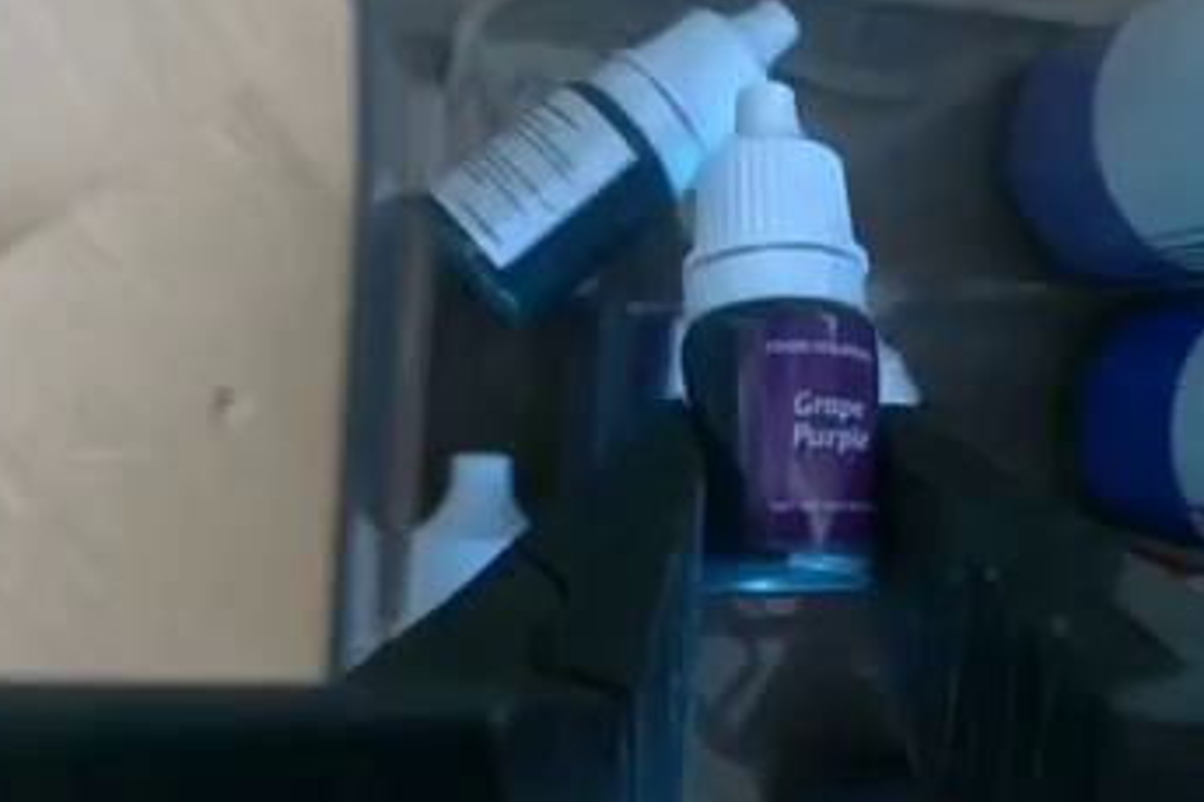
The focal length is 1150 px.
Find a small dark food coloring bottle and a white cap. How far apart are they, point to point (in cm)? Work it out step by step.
Small dark food coloring bottle: pixel (778, 334), depth ≈ 9.5 cm
White cap: pixel (771, 236), depth ≈ 10.0 cm
Gap across the image ≈ 0.8 cm
Depth gap = 10.0 - 9.5 = 0.5 cm
Straight-line distance = √(gap across the image² + depth gap²) = √(0.8² + 0.5²) = 0.9 cm
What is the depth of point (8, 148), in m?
0.13
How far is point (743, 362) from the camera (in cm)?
9.5
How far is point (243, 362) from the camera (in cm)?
13.6
